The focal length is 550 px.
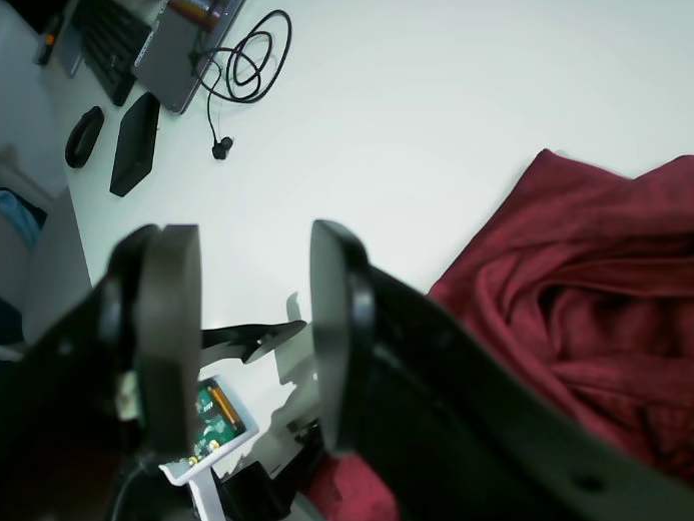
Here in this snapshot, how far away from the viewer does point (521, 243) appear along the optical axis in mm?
298

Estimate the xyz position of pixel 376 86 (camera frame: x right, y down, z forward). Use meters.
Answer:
(0.019, -0.132, 0.435)

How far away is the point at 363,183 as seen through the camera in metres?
0.398

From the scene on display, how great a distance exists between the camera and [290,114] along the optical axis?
501 millimetres

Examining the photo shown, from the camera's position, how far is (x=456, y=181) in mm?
343

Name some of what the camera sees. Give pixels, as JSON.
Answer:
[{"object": "coiled black cable", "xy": [247, 58]}]

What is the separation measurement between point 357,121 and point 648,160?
0.693 ft

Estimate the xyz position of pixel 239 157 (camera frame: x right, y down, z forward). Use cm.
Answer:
(-10.7, -10.1, 53.3)

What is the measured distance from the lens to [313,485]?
12.39 inches

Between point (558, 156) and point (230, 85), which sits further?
point (230, 85)

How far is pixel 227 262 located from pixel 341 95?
0.168m

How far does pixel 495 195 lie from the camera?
32.2 cm

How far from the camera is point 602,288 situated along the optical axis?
26.2cm

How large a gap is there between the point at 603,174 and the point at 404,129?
144 millimetres

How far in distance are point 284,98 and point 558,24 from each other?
0.829ft

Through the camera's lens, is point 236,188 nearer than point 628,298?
No

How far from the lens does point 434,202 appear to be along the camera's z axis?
348 millimetres

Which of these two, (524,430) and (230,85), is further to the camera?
(230,85)
